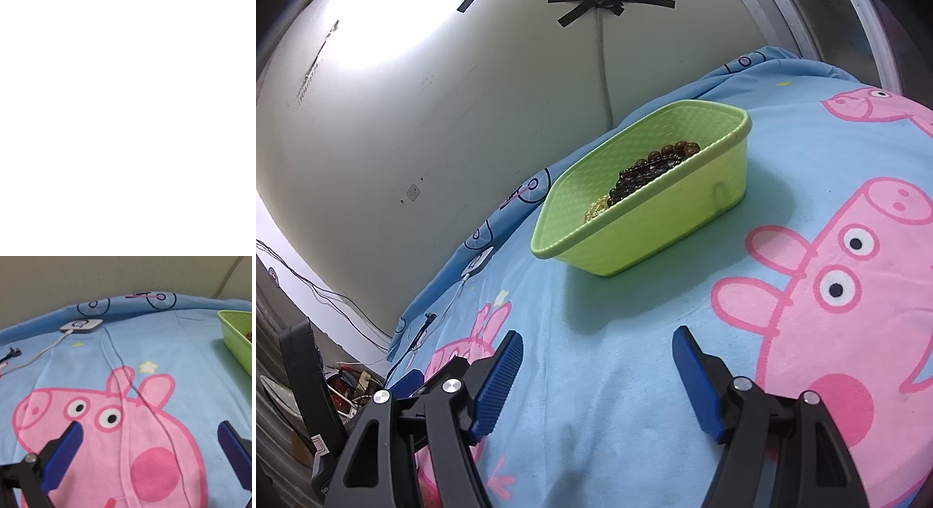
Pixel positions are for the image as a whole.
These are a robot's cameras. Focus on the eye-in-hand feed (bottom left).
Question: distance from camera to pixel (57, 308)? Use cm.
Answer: It's roughly 36.2 cm from the lens.

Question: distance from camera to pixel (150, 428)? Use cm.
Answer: It's roughly 15.4 cm from the lens.

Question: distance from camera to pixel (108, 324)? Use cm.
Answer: It's roughly 34.4 cm from the lens.

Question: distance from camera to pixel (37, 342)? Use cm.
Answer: It's roughly 33.2 cm from the lens.

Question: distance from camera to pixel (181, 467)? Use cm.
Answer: It's roughly 12.1 cm from the lens.

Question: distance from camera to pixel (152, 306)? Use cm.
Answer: It's roughly 33.8 cm from the lens.

